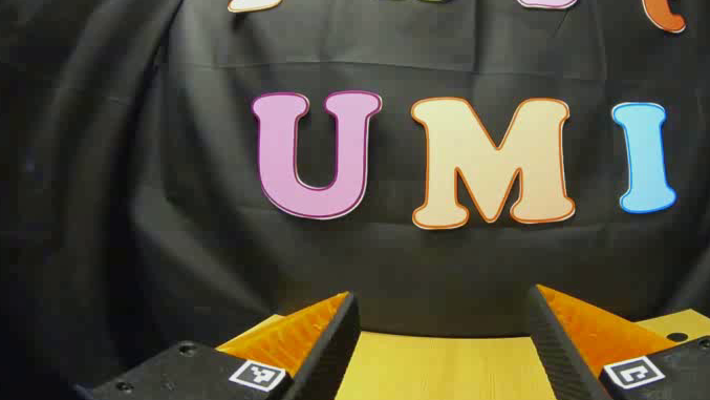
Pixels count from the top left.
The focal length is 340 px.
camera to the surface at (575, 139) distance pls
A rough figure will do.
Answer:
The surface at (575, 139) sits 58 centimetres from the camera.
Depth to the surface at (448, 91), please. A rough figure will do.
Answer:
The distance from the camera to the surface at (448, 91) is 63 centimetres.
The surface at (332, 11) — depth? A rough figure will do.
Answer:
The distance from the camera to the surface at (332, 11) is 67 centimetres.
